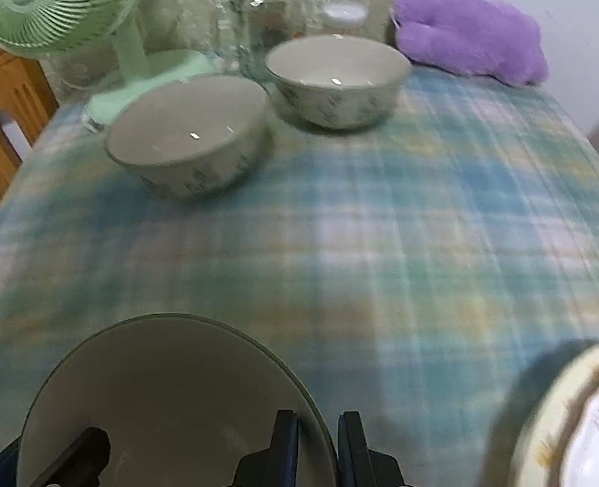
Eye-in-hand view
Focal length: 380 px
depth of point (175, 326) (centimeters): 14
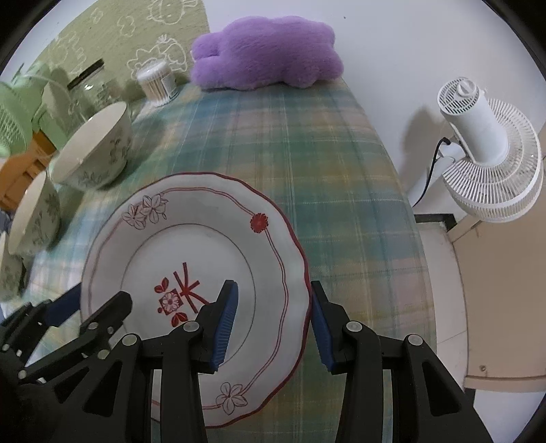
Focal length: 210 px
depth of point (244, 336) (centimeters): 12
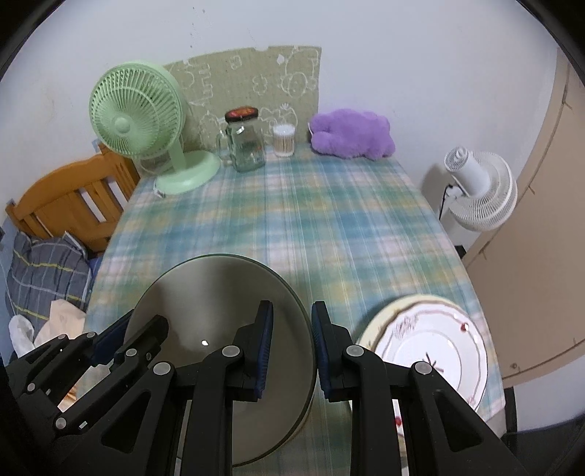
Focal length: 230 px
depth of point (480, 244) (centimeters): 98
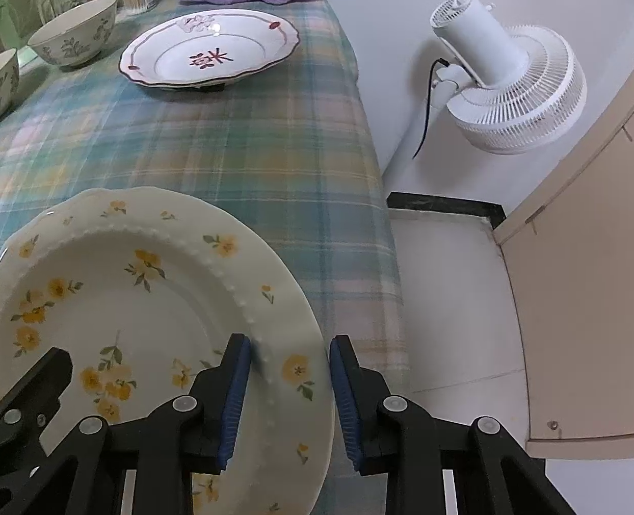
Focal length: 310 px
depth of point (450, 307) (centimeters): 99
